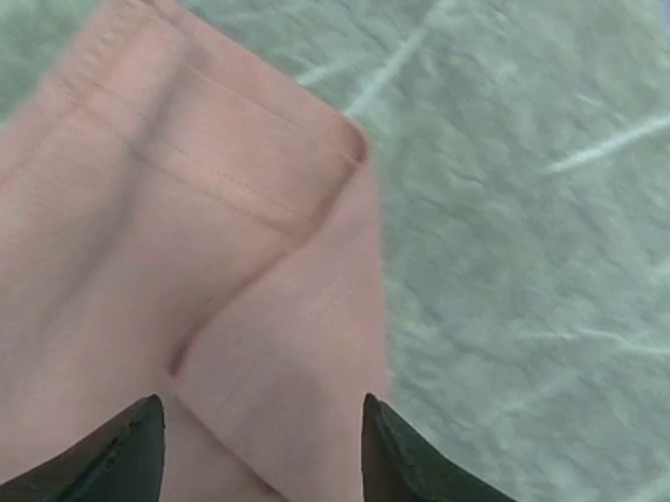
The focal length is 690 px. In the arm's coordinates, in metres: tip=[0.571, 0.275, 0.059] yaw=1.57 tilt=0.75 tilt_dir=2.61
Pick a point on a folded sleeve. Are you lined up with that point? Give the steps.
Folded sleeve: at (149, 211)
Spot straight below the gripper: (205, 366)
Error right in the image ≈ -0.013 m
Error up in the image ≈ 0.041 m
Image right, in the arm's axes = (cos(yaw), sin(yaw)) = (cos(1.57), sin(1.57)) = (0.001, 1.000)
Image up, in the arm's axes = (-sin(yaw), cos(yaw)) = (-1.000, 0.001)
Move = error right × image right + error up × image up = -0.013 × (0.001, 1.000) + 0.041 × (-1.000, 0.001) = (-0.041, -0.013) m
Goal = tip + move = (0.571, 0.275) + (-0.041, -0.013) = (0.530, 0.262) m
Distance to move = √((-0.041)² + (-0.013)²) = 0.043 m
Lined up (within 0.02 m)? 0.043 ≥ 0.02, so no
